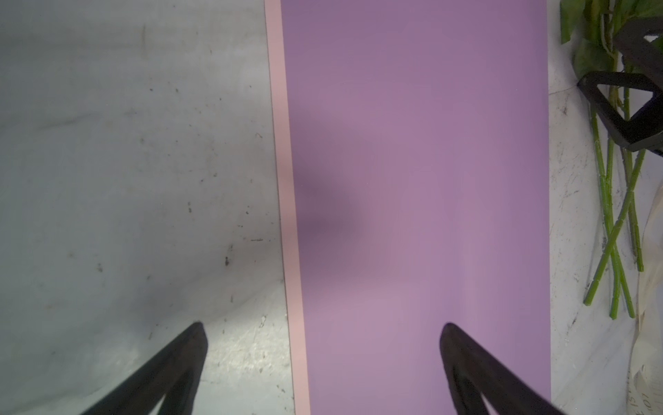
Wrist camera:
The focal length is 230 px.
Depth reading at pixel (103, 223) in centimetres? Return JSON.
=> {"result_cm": 9.5}
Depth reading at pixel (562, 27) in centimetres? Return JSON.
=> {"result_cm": 24.2}
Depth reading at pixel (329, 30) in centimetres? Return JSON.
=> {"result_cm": 13.5}
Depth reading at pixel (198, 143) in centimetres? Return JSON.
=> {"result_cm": 10.9}
